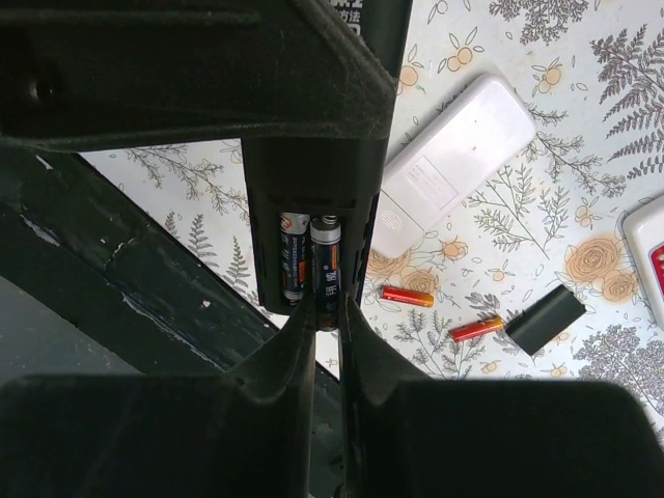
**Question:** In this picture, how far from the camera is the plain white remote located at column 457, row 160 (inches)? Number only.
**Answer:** 10.4

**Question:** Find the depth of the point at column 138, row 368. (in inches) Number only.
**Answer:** 14.0

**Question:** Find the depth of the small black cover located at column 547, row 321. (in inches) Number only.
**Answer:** 13.6

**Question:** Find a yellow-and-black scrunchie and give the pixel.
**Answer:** no yellow-and-black scrunchie visible

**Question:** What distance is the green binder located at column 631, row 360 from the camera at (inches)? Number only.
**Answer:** no green binder visible

